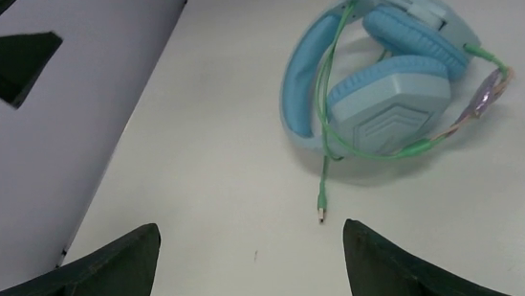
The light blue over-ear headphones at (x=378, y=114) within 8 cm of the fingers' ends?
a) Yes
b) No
b

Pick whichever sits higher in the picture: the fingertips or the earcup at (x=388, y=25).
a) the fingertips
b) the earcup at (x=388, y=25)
b

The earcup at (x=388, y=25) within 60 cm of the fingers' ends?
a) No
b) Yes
b

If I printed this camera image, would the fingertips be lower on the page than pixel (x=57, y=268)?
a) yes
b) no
b

